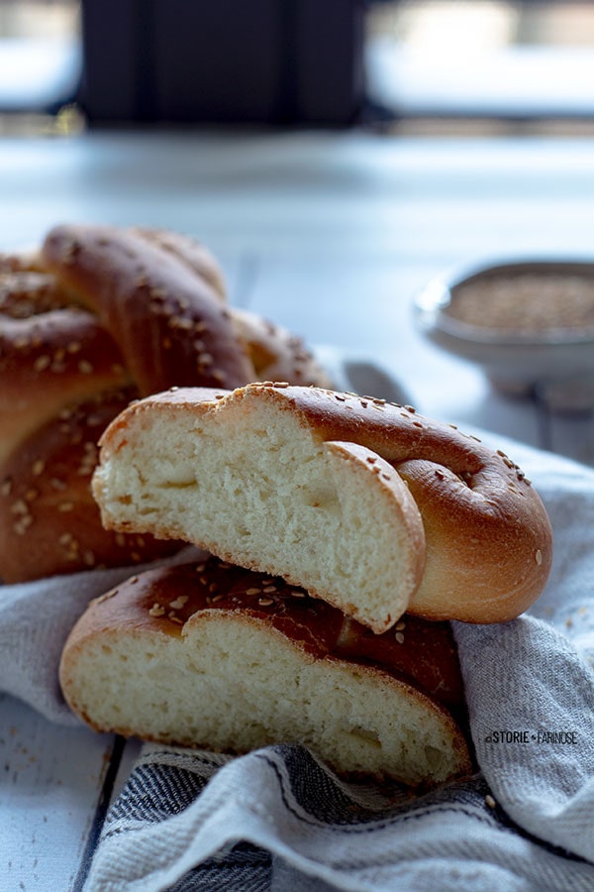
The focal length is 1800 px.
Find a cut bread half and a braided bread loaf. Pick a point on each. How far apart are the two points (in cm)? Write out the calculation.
Cut bread half: at (262, 674), depth: about 49.1 cm
Braided bread loaf: at (331, 498), depth: about 46.7 cm
Gap across the image: about 5.2 cm
Depth gap = 49.1 - 46.7 = 2.4 cm
Total distance = sqrt(gap across the image^2 + depth gap^2) = sqrt(5.2^2 + 2.4^2) = 5.7 cm
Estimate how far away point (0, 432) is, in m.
0.564
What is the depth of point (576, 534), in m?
0.571
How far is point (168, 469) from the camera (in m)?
0.488
